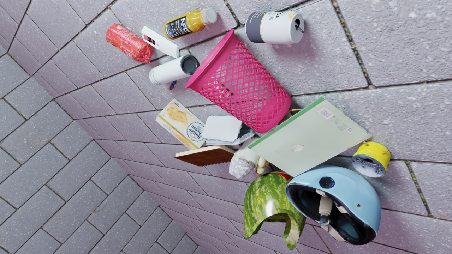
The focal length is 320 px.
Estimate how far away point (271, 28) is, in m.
0.647
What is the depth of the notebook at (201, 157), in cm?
126.6
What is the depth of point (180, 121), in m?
1.246
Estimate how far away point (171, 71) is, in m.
1.032
